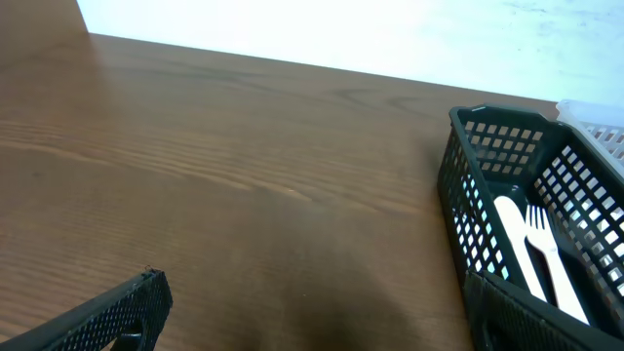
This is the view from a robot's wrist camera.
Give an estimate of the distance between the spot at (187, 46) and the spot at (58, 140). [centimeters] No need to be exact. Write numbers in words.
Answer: Thirty-two centimetres
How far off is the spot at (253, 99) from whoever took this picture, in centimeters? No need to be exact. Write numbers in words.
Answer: Forty-seven centimetres
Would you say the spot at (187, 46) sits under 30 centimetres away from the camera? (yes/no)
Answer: No
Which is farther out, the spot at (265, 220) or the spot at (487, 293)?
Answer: The spot at (265, 220)
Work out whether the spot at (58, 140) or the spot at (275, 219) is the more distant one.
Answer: The spot at (58, 140)
